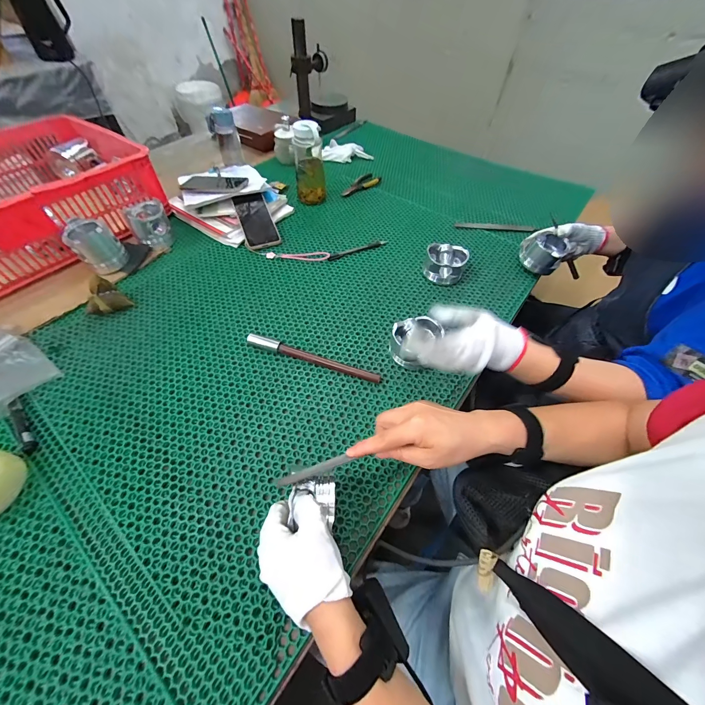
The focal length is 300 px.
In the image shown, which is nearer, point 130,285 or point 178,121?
point 130,285

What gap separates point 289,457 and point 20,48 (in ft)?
7.67

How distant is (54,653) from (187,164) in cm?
124.4

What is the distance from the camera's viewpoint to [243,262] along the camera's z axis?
67.9cm

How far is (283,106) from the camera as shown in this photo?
7.395 ft

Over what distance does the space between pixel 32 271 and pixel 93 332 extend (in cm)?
22.4

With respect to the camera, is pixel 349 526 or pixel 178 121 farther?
pixel 178 121

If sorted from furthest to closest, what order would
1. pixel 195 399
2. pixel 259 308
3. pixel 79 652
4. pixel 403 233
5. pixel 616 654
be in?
pixel 403 233
pixel 259 308
pixel 195 399
pixel 79 652
pixel 616 654

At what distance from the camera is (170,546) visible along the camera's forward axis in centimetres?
36.4

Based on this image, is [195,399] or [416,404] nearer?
[416,404]

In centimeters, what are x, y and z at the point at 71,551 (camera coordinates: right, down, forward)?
(-34.2, 24.2, 36.4)

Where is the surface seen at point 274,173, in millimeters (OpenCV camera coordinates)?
(-251, -575, 963)

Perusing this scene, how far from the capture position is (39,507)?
392mm

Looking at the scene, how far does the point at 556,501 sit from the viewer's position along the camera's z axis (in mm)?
250

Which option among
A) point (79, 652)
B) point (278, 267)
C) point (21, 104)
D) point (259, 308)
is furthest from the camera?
point (21, 104)

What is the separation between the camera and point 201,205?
2.369ft

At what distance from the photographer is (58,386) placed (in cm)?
49.0

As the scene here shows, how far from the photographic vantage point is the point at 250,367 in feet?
1.69

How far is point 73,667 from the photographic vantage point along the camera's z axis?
0.31 meters

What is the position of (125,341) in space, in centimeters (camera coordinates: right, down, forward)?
(-41.7, -2.1, 55.1)

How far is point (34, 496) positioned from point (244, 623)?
1.093 ft

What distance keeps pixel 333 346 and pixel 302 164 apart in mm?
539

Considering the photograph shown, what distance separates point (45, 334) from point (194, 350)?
11.05 inches
